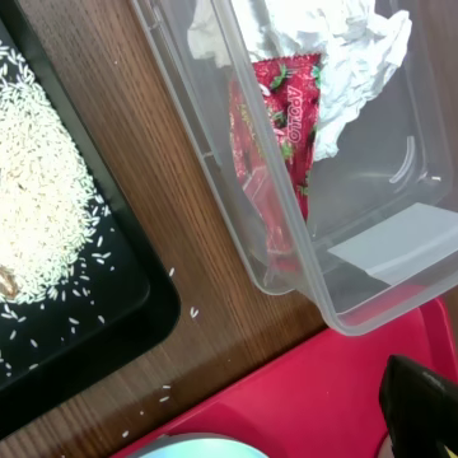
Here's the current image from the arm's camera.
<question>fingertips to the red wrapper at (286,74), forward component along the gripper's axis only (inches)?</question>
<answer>Around 7.8 in</answer>
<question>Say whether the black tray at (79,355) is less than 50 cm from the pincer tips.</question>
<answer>Yes</answer>
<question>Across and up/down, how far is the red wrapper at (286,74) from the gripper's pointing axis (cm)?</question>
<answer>6.3 cm right; 4.7 cm up</answer>
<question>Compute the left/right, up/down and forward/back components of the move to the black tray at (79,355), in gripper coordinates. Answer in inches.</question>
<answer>2.7 in left; 4.9 in down; 5.5 in forward</answer>
